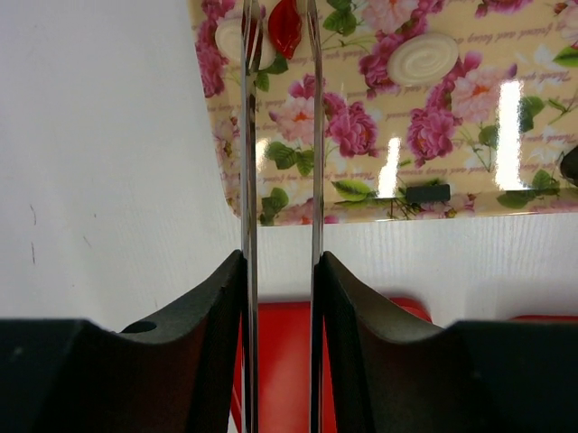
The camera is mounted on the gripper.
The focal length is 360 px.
Query: Going 4.2 centimeters along the direction the fingers point: short of the flowered tray at (489, 131) still? Answer yes or no.
Result: yes
Query: Test item: indicate whether the flowered tray at (489, 131) is located left or right of the gripper.
Result: right
